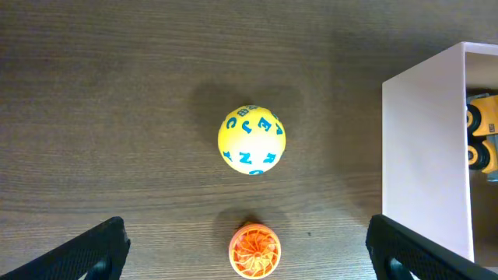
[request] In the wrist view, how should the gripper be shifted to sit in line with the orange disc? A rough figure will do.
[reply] right 0 cm and down 13 cm
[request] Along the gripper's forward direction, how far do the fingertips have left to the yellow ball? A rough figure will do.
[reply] 13 cm
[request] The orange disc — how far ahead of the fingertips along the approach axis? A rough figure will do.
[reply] 10 cm
